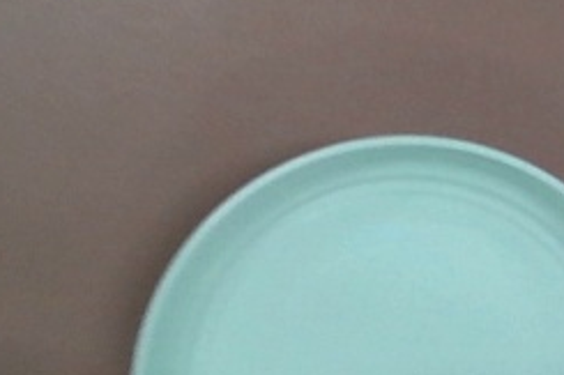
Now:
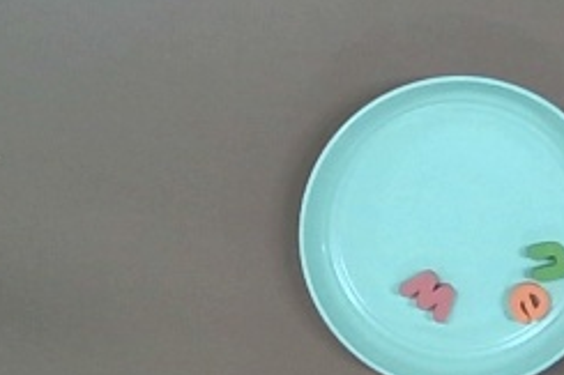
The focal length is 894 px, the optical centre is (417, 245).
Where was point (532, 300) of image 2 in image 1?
out of view
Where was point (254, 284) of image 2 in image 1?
out of view
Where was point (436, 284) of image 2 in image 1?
out of view
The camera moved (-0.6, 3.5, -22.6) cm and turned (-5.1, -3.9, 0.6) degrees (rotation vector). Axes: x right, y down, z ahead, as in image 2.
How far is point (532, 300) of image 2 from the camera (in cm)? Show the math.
Same point in image 1: out of view, so can't triangulate
Depth ≈ 57.3 cm
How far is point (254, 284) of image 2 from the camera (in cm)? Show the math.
Same point in image 1: out of view, so can't triangulate
Depth ≈ 58.5 cm
